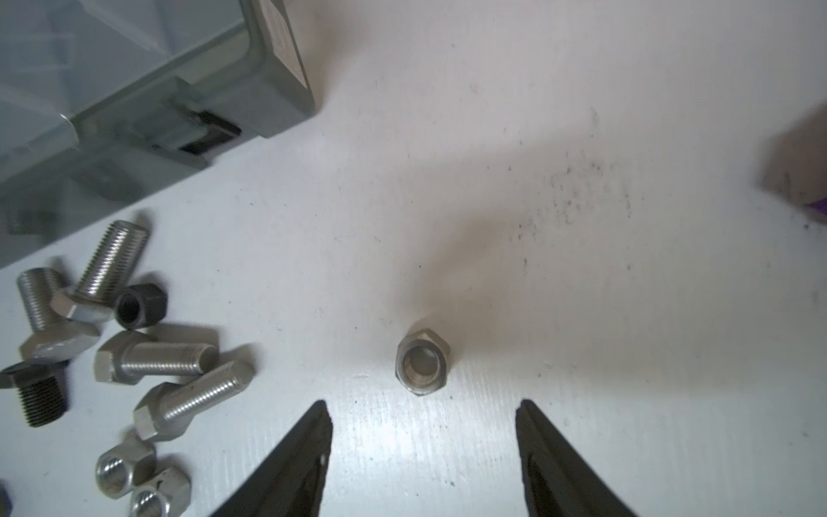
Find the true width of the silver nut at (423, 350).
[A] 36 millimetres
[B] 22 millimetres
B
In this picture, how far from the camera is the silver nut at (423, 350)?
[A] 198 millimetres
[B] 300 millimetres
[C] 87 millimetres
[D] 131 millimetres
D
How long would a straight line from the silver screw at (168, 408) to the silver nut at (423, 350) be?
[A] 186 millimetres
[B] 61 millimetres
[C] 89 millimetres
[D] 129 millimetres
D
